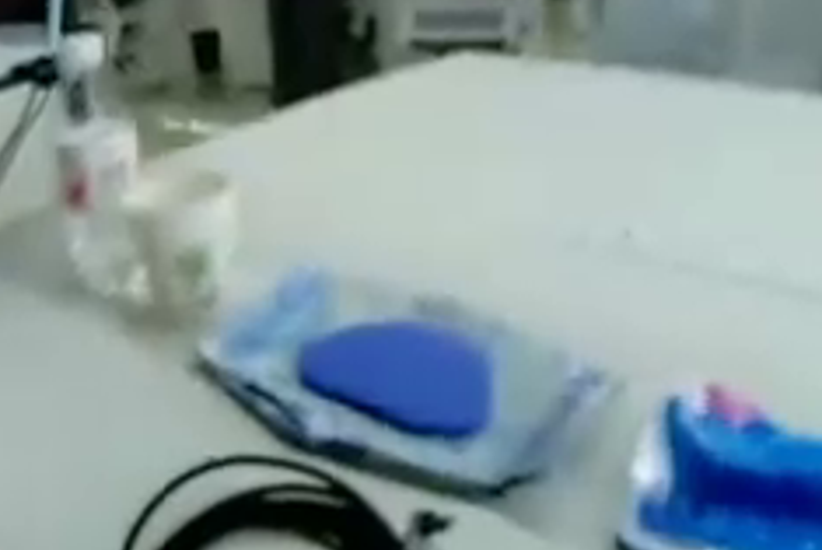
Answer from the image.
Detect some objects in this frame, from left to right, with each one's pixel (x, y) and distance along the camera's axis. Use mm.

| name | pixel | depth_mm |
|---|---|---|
| clear plastic bottle | [96, 152] | 450 |
| blue plastic package | [543, 397] | 345 |

